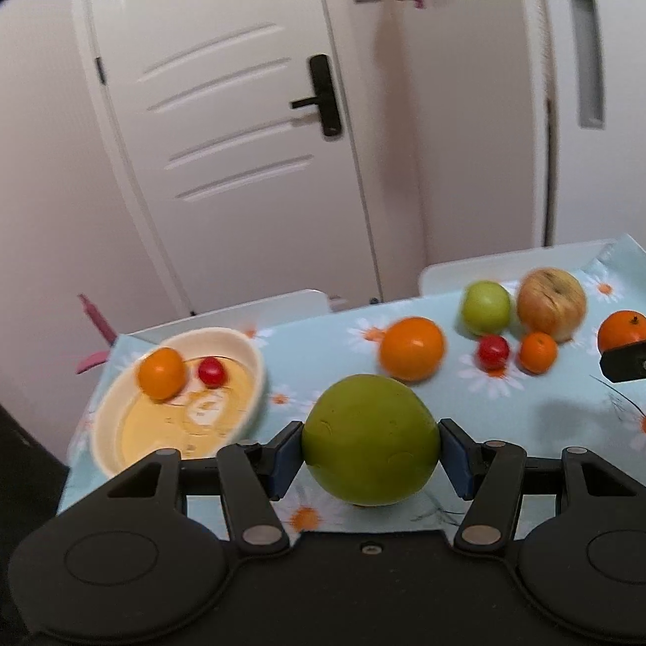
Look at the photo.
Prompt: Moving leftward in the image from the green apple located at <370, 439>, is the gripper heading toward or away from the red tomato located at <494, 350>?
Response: away from

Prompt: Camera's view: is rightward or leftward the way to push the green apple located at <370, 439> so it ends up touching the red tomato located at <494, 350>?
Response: rightward

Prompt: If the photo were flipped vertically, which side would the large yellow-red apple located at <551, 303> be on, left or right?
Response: right

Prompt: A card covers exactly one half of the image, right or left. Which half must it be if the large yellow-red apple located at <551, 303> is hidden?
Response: right

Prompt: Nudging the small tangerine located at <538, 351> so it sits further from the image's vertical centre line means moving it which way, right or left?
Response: right

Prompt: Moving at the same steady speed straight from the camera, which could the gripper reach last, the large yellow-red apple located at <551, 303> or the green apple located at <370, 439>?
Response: the large yellow-red apple

